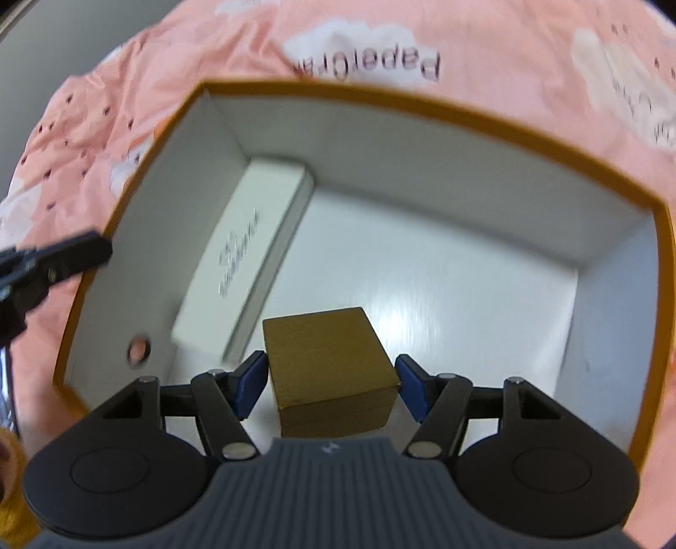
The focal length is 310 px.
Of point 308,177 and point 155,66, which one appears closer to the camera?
point 308,177

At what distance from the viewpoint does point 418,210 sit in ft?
0.75

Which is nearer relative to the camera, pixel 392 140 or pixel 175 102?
pixel 392 140

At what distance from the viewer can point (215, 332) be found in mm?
214

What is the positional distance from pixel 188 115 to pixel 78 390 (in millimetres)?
188

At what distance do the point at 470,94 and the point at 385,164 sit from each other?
94mm

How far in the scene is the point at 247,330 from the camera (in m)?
0.23

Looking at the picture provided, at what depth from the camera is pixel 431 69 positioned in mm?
196

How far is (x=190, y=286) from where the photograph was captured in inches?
8.84

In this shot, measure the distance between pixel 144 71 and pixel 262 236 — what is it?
381 mm

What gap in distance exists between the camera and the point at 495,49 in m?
0.18

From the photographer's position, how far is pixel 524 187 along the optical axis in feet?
0.49

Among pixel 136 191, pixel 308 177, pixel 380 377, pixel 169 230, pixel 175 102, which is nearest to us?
pixel 380 377

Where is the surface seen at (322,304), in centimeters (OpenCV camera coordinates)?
(-0.8, 1.2, 23.0)

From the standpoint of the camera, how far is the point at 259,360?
118 millimetres

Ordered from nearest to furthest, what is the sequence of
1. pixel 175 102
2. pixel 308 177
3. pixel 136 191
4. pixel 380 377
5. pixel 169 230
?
pixel 380 377 < pixel 136 191 < pixel 169 230 < pixel 308 177 < pixel 175 102

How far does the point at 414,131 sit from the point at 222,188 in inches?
5.92

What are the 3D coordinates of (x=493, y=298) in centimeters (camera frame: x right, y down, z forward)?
(11.4, 0.7, 20.8)

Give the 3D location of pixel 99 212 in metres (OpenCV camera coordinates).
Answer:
(-0.247, -0.079, 0.263)

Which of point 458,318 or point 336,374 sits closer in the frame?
point 336,374

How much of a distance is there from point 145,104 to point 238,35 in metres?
0.15

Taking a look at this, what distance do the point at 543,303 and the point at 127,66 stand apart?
2.027 feet

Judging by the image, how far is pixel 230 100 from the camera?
17.3cm
